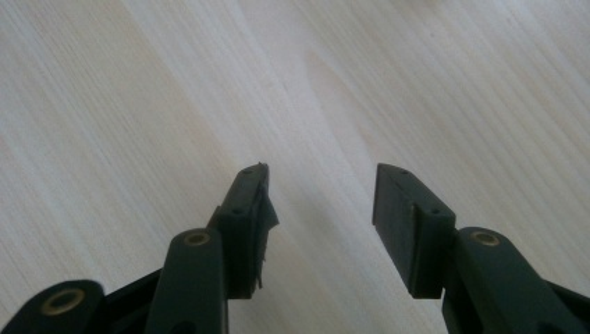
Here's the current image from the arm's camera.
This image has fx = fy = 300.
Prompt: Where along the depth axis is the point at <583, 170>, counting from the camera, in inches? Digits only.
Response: 6.7

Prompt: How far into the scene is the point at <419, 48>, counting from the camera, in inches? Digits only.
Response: 6.7

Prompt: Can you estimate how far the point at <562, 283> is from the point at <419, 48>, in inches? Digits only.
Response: 5.8

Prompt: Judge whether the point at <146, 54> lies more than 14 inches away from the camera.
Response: no

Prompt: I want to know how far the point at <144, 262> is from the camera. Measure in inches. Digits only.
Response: 5.6

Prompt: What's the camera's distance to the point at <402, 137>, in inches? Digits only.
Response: 6.4

